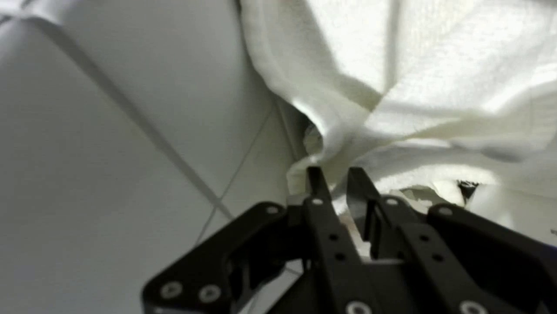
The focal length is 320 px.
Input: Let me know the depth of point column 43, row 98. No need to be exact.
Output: roughly 8 centimeters
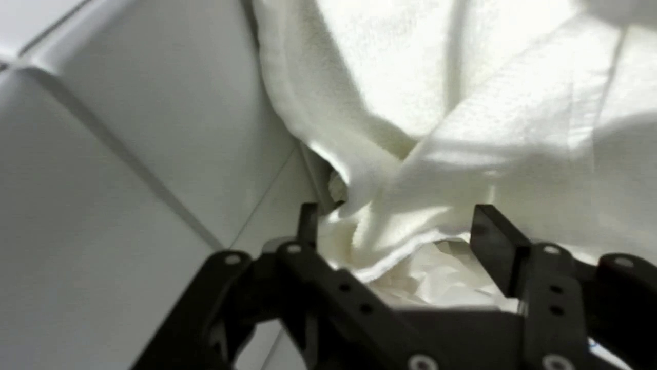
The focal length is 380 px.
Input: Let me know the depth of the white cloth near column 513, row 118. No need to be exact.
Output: roughly 15 centimeters
